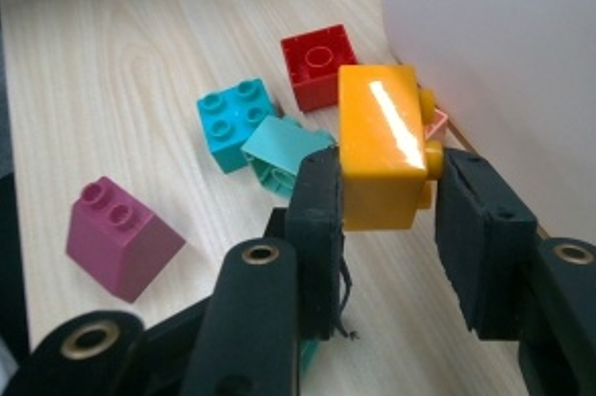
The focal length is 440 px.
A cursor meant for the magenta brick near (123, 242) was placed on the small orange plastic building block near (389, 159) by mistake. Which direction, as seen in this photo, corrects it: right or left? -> left
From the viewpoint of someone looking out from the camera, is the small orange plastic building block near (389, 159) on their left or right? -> right
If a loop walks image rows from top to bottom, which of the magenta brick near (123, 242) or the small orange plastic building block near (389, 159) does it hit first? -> the small orange plastic building block
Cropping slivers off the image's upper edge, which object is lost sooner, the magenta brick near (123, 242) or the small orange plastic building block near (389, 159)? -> the small orange plastic building block
